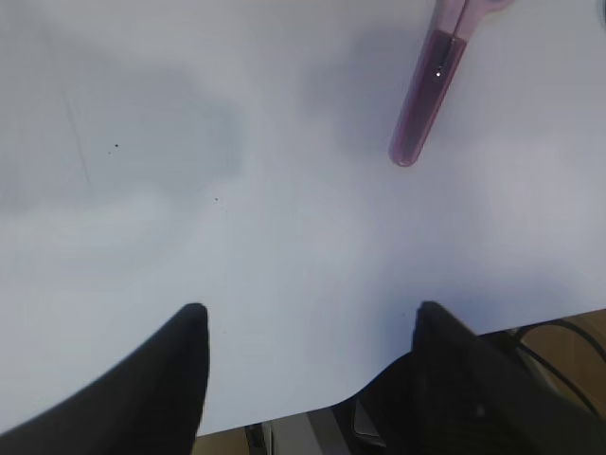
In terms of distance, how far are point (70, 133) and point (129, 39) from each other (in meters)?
0.05

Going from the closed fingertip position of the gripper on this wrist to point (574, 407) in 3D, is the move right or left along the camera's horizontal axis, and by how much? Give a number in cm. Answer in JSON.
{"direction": "right", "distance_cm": 4.1}

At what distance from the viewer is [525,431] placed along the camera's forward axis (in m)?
0.07

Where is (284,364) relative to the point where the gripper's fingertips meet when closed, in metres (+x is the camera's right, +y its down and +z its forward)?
(-0.013, 0.052, 0.138)

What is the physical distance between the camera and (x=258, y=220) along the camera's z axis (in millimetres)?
241

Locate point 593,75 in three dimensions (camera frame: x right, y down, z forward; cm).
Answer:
(16.1, -7.6, 26.1)

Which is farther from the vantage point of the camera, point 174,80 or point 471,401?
point 174,80

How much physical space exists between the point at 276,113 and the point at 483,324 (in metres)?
0.17

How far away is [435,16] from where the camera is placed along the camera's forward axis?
237 mm

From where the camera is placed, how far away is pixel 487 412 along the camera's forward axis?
78mm

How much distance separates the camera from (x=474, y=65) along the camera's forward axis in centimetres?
24.7

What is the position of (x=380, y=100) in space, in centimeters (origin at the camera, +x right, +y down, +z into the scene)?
(4.0, -5.8, 24.1)

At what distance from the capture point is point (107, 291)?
233 mm

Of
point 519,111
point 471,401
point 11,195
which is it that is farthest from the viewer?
point 519,111

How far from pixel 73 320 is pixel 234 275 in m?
0.08

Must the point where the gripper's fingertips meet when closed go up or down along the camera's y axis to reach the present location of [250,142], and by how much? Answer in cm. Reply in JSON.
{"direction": "up", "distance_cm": 6.6}

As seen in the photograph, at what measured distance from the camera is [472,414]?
8.4 centimetres

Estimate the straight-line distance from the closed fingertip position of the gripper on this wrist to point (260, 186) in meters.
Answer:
0.13

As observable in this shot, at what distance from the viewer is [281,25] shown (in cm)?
22.5

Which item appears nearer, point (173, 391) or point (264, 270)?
point (173, 391)

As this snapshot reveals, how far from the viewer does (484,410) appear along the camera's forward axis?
0.08 m

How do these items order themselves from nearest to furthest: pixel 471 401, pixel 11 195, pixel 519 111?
pixel 471 401 < pixel 11 195 < pixel 519 111

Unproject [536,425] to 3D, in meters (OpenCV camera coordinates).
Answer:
(0.034, 0.031, 0.068)

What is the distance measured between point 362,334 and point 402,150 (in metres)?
0.10

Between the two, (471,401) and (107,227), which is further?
(107,227)

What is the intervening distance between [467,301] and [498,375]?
0.658 feet

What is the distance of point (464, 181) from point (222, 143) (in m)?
0.13
